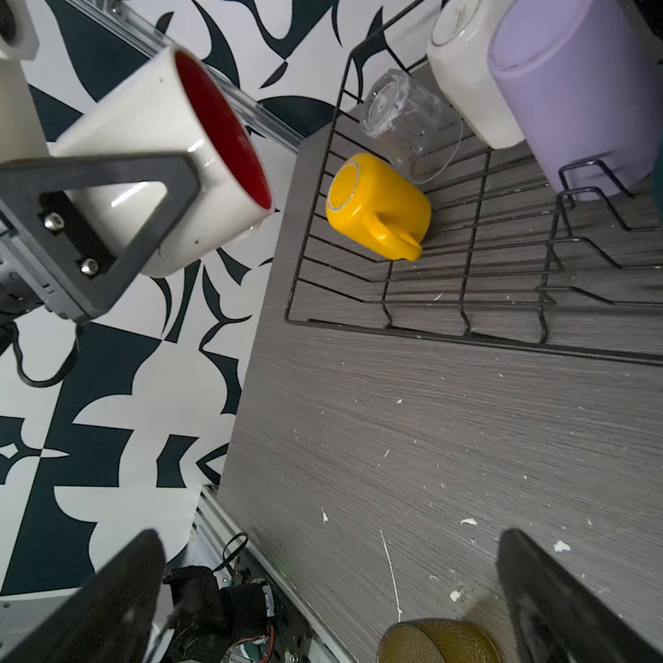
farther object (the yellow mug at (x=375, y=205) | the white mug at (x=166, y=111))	yellow mug
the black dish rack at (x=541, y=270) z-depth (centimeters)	31.5
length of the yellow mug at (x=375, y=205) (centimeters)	11.1
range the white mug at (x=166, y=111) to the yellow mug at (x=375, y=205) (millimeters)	236
